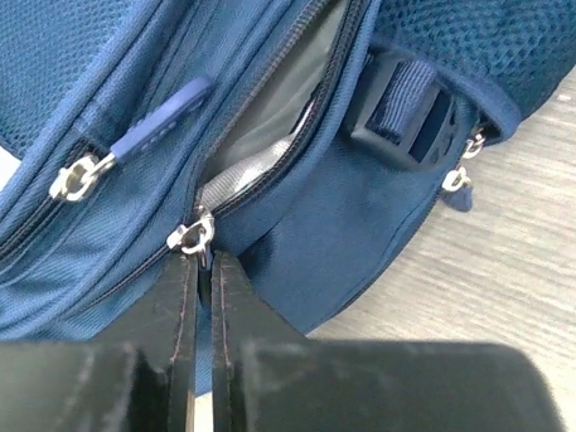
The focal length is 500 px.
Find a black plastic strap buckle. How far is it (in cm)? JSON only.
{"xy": [400, 116], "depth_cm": 16.0}
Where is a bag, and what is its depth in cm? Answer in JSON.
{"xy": [274, 71], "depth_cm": 12.9}
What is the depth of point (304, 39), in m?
0.131
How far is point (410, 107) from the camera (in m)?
0.161
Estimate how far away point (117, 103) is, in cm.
12.9
